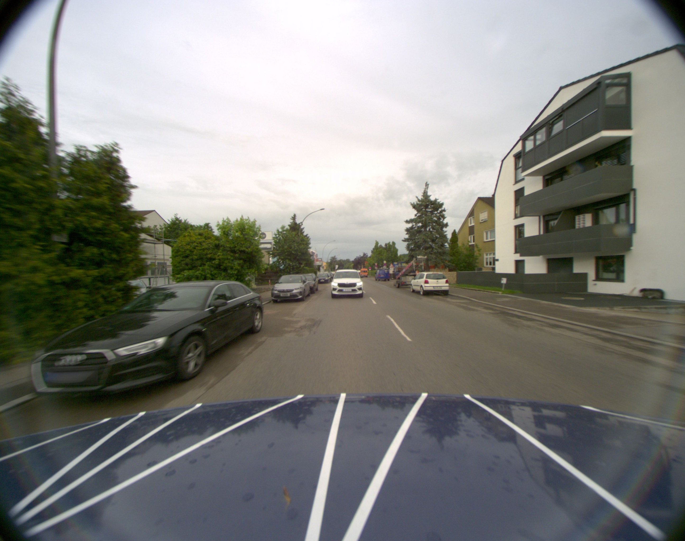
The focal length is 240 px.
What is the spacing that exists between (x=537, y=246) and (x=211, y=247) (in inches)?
773

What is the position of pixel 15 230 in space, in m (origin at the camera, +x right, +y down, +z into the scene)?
(-5.86, -0.76, 4.29)

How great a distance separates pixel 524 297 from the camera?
42.4ft

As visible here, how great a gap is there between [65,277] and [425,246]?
28.6 meters

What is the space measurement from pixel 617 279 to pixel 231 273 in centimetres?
2038

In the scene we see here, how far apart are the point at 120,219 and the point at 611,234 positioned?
63.5 feet

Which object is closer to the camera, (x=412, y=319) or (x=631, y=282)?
(x=412, y=319)

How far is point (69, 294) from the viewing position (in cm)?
514

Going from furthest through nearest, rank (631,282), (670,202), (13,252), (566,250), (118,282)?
(566,250), (631,282), (670,202), (118,282), (13,252)

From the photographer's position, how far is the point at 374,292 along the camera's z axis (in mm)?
18725

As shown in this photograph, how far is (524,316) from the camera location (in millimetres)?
8594

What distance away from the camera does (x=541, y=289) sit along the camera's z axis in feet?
45.2

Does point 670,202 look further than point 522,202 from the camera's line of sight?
No

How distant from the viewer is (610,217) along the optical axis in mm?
12983

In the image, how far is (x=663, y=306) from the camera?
9378 mm

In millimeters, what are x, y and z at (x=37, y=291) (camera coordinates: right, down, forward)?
(-5335, 319, 4185)

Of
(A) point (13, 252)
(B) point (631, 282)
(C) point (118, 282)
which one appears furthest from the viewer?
(B) point (631, 282)

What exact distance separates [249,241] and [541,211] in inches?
707

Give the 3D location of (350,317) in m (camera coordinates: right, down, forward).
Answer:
(0.23, 1.59, 8.60)

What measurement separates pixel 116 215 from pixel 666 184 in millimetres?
20226

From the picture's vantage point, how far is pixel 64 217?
195 inches

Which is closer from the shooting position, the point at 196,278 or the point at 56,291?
the point at 56,291

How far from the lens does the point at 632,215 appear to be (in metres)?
11.6
